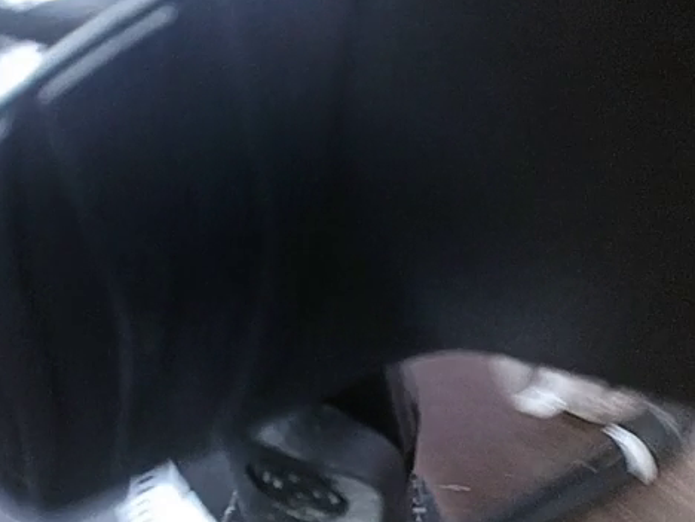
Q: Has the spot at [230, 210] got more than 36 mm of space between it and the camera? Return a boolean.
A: True
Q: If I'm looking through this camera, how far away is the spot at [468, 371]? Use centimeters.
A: 42.4 cm.
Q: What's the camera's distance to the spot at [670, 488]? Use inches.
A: 10.8 in.
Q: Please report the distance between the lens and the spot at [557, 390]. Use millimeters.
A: 334 mm.
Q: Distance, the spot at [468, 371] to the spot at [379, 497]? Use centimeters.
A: 38.5 cm.
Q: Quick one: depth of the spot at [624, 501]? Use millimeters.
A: 282 mm.
